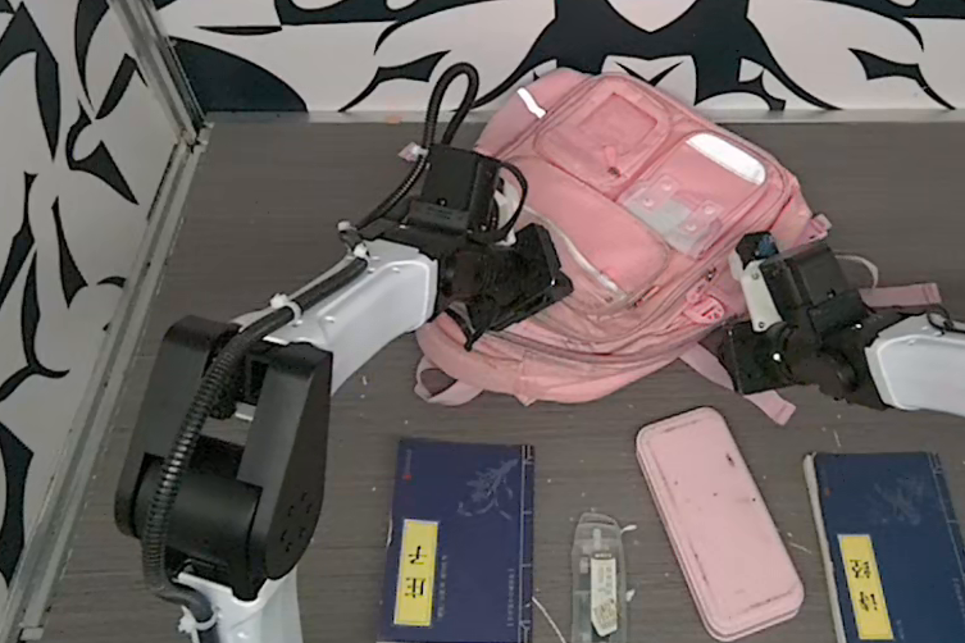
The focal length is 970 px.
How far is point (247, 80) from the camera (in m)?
1.235
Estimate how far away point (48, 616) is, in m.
0.859
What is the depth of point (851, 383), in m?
0.743
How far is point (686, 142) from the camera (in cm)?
115.7
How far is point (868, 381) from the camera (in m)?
0.733
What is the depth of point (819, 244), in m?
0.806
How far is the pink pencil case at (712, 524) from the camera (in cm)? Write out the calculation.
Physical size ≈ 22.1 cm
Edge pixels: (656, 412), (769, 636)
Size in the image = √((769 − 656)² + (636 − 412)²) = 251 px
Distance = focal length × physical size ÷ size in the image = 970 × 22.1 ÷ 251 = 85.4 cm
